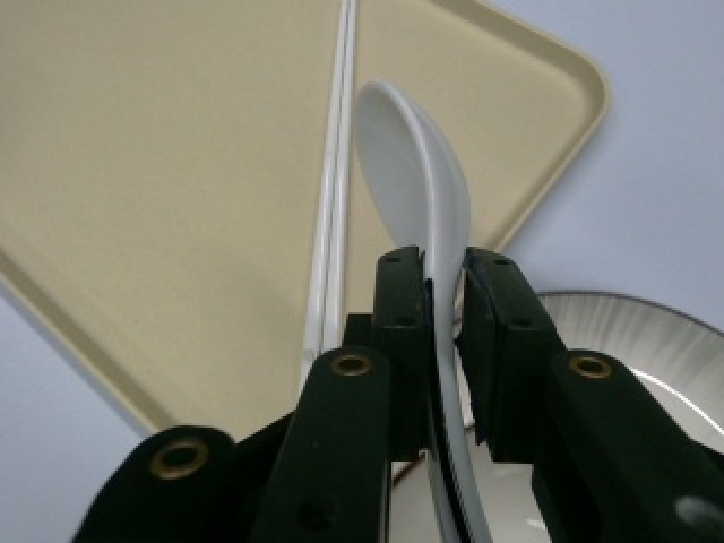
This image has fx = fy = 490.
Could you estimate how far point <283, 139> is from the camera?
11.7 inches
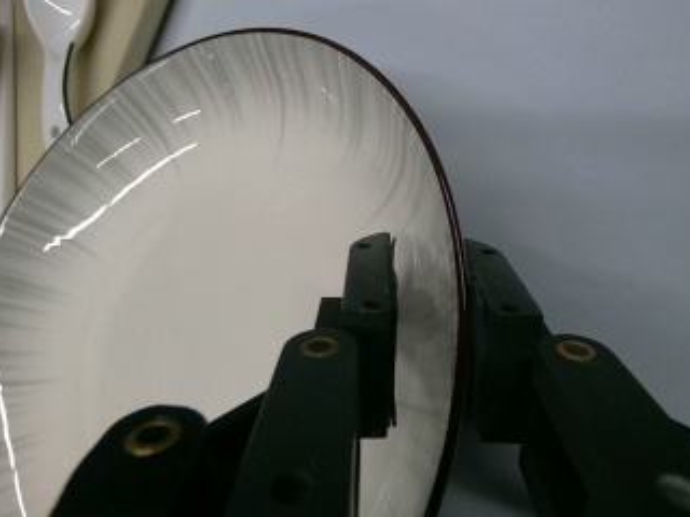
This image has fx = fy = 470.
Could you estimate how far point <95, 319> is from the camera?
8.7 inches
